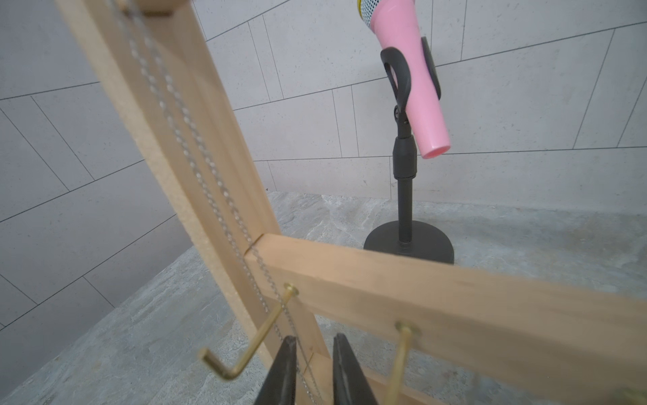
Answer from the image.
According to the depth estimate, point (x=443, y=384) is nineteen centimetres from the camera.
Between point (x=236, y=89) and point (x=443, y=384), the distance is fifty-nine centimetres.
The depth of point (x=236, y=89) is fifty-two centimetres.
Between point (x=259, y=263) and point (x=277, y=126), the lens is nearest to point (x=259, y=263).
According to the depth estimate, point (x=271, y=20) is forty-one centimetres from the camera.
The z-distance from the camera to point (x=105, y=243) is forty-two centimetres.
